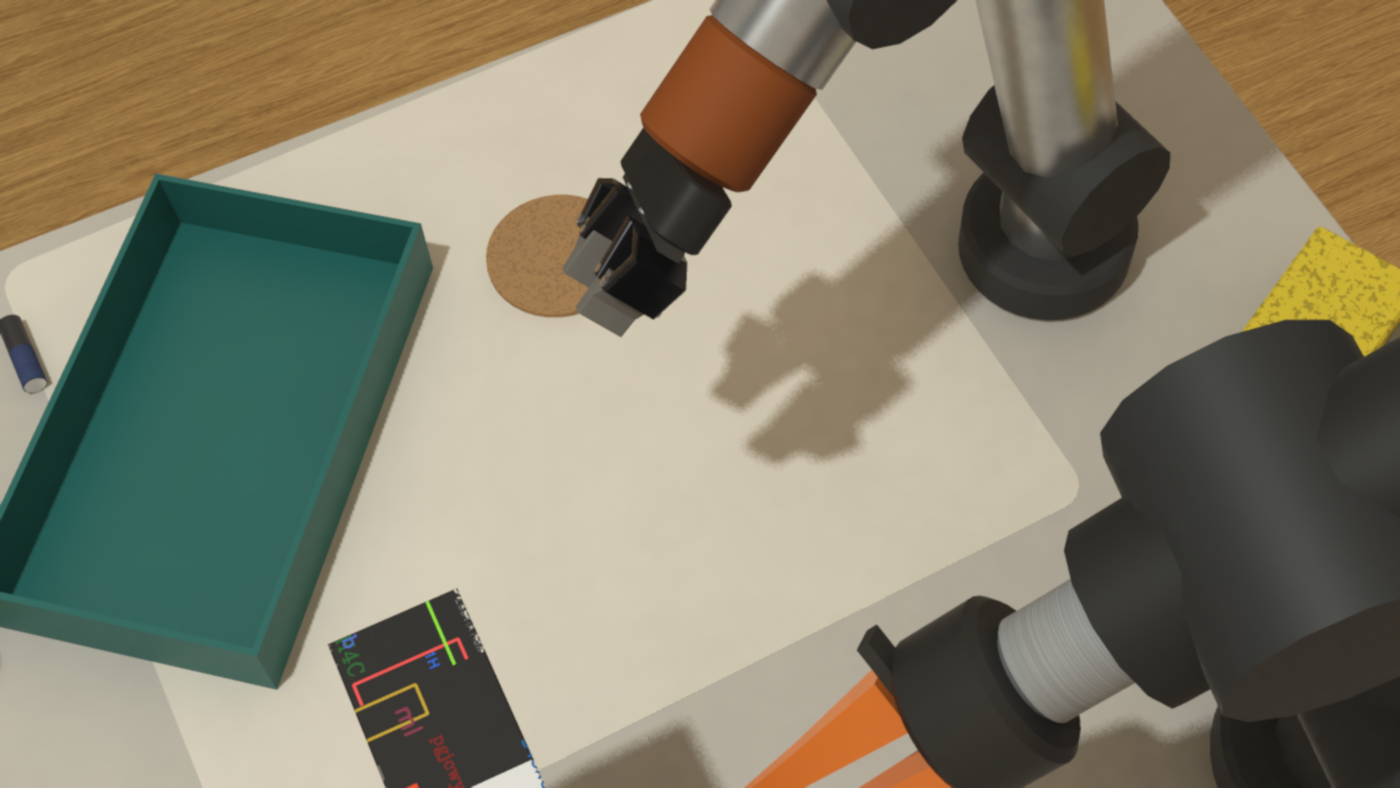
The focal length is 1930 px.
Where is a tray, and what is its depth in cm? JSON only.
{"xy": [209, 429], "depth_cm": 111.6}
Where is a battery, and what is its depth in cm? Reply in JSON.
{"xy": [22, 354], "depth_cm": 113.2}
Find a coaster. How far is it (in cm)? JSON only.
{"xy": [537, 256], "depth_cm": 116.7}
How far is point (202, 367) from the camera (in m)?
1.14
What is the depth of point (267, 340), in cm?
114.4
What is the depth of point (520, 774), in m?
0.71
